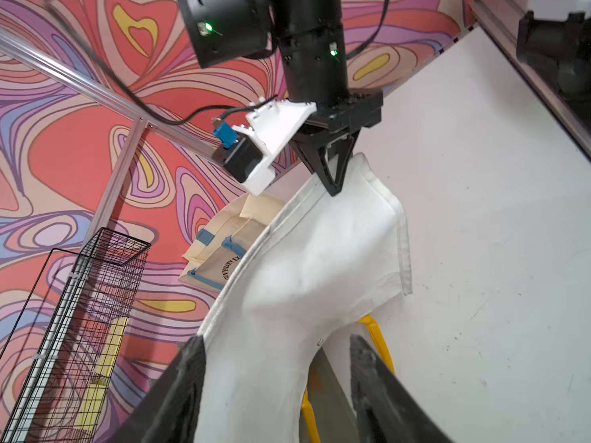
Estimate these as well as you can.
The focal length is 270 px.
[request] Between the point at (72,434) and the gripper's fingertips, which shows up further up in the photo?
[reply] the gripper's fingertips
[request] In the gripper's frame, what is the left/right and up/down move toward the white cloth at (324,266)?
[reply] 2.2 inches to the right and 4.1 inches down
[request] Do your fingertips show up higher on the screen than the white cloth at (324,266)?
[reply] no
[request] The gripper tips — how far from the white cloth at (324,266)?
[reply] 8.1 inches
